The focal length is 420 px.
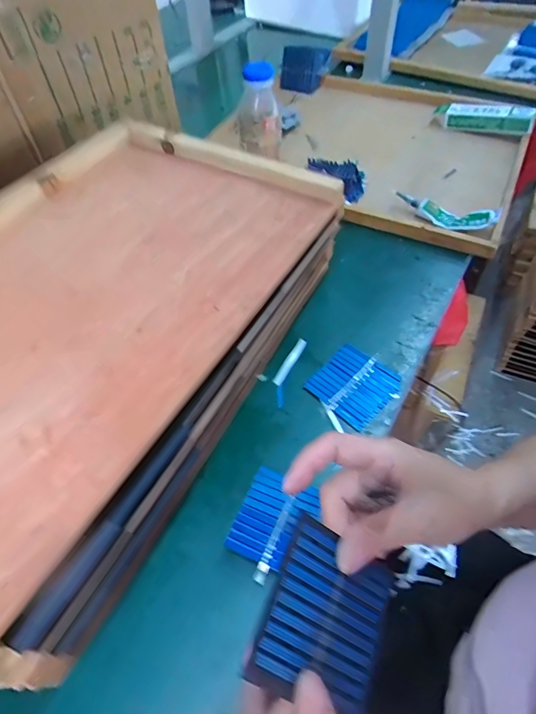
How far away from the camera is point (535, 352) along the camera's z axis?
1186 millimetres

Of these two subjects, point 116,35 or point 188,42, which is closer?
point 116,35

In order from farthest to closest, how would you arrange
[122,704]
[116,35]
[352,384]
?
1. [116,35]
2. [352,384]
3. [122,704]

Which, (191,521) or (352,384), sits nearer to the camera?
(191,521)

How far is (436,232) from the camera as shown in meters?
0.54

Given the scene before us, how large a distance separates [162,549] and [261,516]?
8.5cm

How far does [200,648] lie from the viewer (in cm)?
30.2

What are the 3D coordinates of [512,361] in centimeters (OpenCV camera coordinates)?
(72.5, 1.3, 124.5)

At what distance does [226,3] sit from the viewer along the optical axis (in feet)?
3.81

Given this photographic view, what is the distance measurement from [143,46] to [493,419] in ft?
3.92

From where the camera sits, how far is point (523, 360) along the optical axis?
122.0 cm

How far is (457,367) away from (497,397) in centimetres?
31.0

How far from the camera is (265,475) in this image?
14.18 inches

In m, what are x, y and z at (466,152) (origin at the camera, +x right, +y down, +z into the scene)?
(0.332, -0.343, 0.701)

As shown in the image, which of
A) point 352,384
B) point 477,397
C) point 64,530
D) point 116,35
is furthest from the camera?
point 477,397

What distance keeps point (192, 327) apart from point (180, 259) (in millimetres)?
79

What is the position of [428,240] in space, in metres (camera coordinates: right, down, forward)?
(0.211, -0.154, 0.553)

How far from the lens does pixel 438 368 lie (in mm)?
978

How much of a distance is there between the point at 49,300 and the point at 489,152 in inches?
28.20

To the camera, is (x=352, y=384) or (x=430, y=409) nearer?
(x=352, y=384)

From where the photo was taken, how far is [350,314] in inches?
19.52

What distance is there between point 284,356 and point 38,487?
0.26 meters

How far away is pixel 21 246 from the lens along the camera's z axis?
0.41 meters
